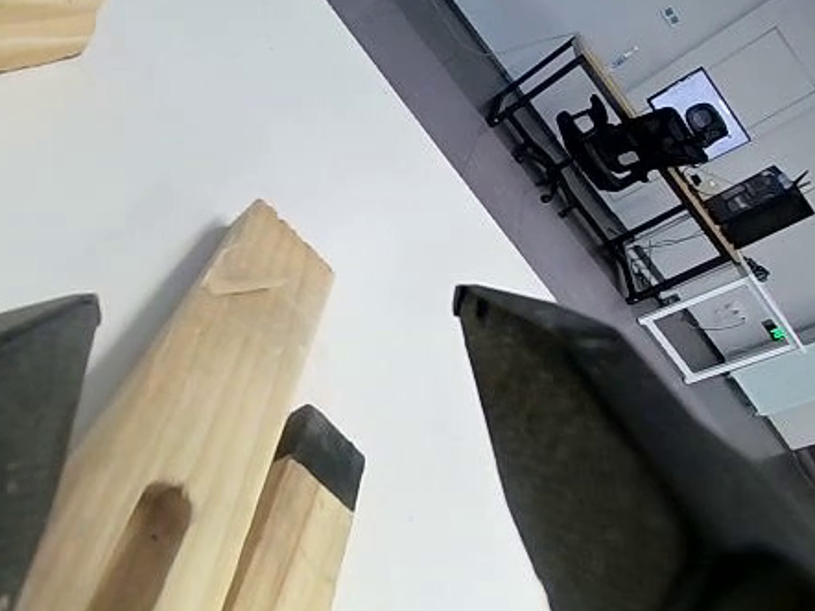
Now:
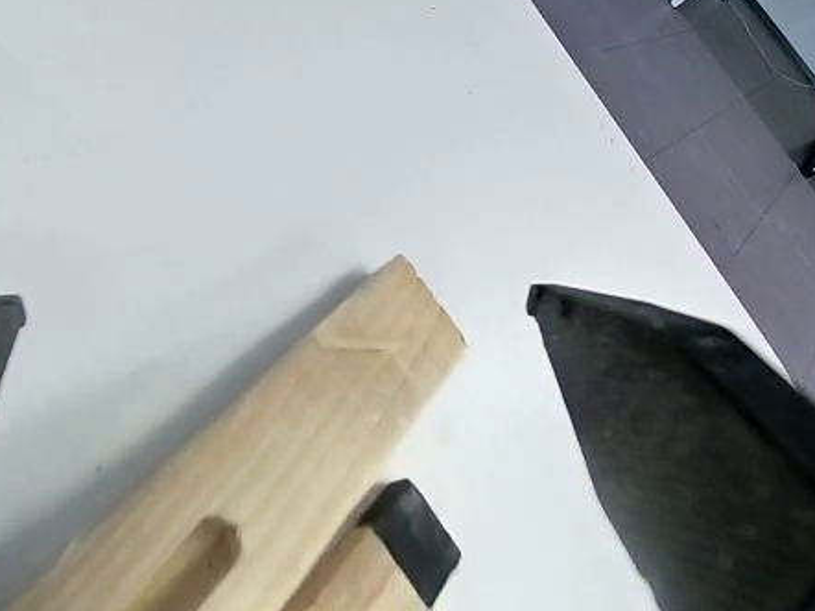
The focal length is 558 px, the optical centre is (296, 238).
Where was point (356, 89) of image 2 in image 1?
[170, 43]
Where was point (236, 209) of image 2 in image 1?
[78, 173]
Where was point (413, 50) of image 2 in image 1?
[214, 6]
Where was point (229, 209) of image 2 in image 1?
[70, 174]
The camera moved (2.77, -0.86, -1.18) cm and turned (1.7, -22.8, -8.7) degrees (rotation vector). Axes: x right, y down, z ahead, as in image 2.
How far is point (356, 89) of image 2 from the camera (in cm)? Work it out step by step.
In image 1: (170, 43)
Lens distortion: small
Corrected for the turn = (170, 43) rotated by (-1.7, 22.8, 8.7) degrees = (424, 62)
Parallax in x = 424 - 356 = 68 px
Pixels from centre = 424 - 296 = 128 px
Depth = (focal length * move right - pixels from centre * move ahead) / parallax = (558 * 2.77 - 128 * (-1.18)) / 68 = (1545.66 - (-151.04)) / 68 = 1696.7 / 68 = 25.0 cm
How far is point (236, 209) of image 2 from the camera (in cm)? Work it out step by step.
In image 1: (78, 173)
Lens distortion: small
Corrected for the turn = (78, 173) rotated by (-1.7, 22.8, 8.7) degrees = (320, 180)
Parallax in x = 320 - 236 = 84 px
Pixels from centre = 320 - 296 = 24 px
Depth = (focal length * move right - pixels from centre * move ahead) / parallax = (558 * 2.77 - 24 * (-1.18)) / 84 = (1545.66 - (-28.32)) / 84 = 1573.98 / 84 = 18.7 cm
